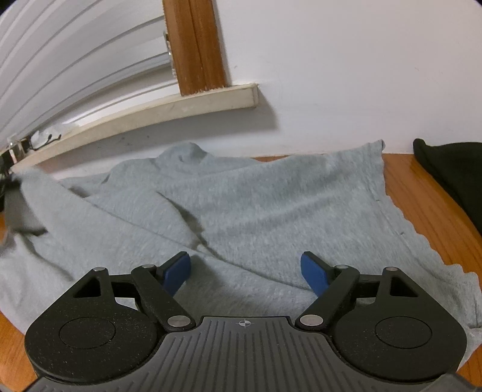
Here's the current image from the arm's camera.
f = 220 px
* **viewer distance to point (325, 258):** 15.9 centimeters
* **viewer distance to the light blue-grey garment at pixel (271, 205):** 21.9 centimeters
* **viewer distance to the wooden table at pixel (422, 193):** 20.6 centimeters
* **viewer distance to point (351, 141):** 29.9 centimeters
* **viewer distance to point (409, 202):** 19.9 centimeters
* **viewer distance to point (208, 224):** 21.0 centimeters
